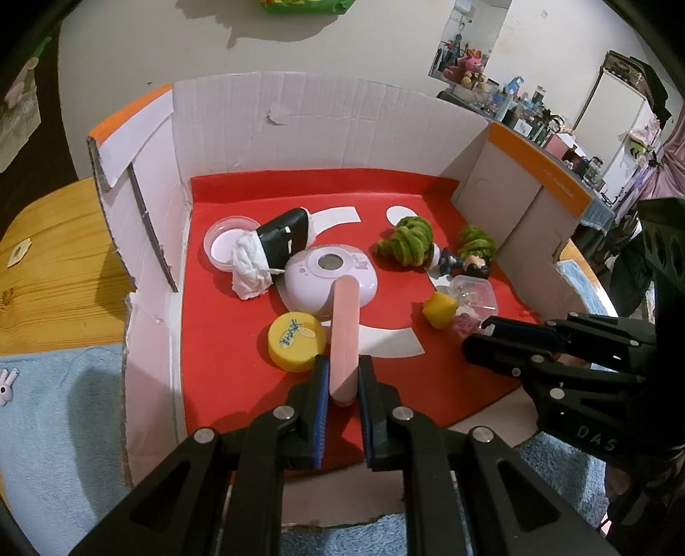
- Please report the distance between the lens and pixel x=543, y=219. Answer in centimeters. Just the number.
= 16.7
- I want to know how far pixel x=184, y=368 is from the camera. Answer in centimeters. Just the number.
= 11.6
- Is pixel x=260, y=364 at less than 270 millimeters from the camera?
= yes
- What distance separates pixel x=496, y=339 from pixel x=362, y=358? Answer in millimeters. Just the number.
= 76
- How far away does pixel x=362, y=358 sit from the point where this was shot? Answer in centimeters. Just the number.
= 11.7
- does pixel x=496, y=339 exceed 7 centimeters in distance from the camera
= yes
